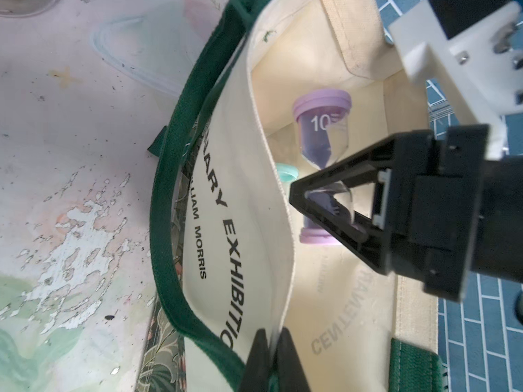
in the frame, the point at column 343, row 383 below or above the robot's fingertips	below
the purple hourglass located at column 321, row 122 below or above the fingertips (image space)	above
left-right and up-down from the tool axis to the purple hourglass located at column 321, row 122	right: 0.034 meters, up: 0.054 meters
